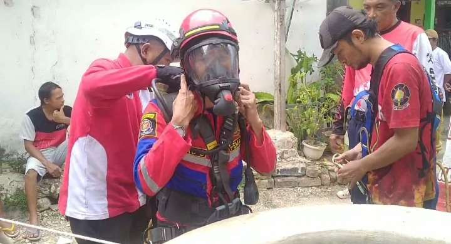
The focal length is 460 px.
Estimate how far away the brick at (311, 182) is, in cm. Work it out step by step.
Opposite edges: (298, 181), (321, 181)
Actual size ~ 28.7 cm
Size in the image = 321 - 298 = 23 px
Distance = focal length * actual size / size in the image = 460 * 28.7 / 23 = 574.0 cm
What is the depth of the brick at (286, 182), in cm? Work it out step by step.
Opposite edges: (274, 182), (299, 181)
Actual size ~ 30.7 cm
Size in the image = sqrt((299 - 274)**2 + (182 - 181)**2) = 25 px
Distance = focal length * actual size / size in the image = 460 * 30.7 / 25 = 564.9 cm
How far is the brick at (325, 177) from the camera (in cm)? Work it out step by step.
Opposite edges: (324, 168), (326, 185)
Actual size ~ 21.2 cm
Size in the image = sqrt((326 - 324)**2 + (185 - 168)**2) = 17 px
Distance = focal length * actual size / size in the image = 460 * 21.2 / 17 = 573.6 cm
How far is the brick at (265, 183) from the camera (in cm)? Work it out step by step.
Opposite edges: (256, 184), (274, 183)
Actual size ~ 21.0 cm
Size in the image = sqrt((274 - 256)**2 + (184 - 183)**2) = 18 px
Distance = focal length * actual size / size in the image = 460 * 21.0 / 18 = 536.7 cm
